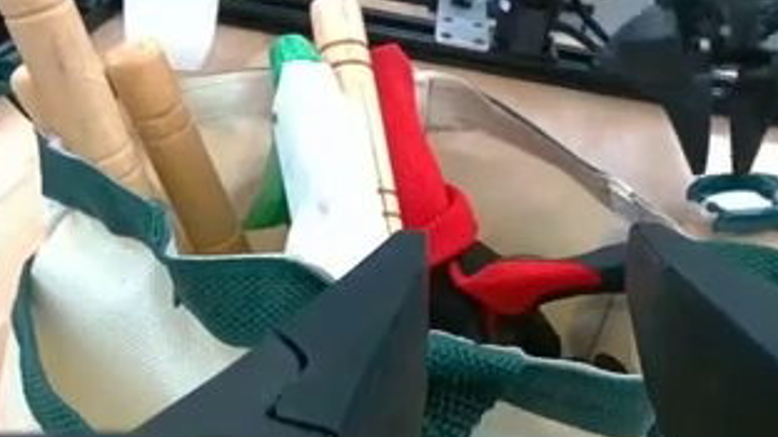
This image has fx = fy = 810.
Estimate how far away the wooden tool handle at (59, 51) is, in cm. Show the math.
Actual size: about 1.5 cm
Edge pixels: (29, 65), (88, 38)
Apparent size = sqrt((88 - 29)^2 + (65 - 38)^2) = 65 px
Distance from the camera = focal length * actual size / apparent size = 810 * 1.5 / 65 = 18.7 cm
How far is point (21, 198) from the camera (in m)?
0.427
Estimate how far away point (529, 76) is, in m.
0.738
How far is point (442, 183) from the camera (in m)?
0.277
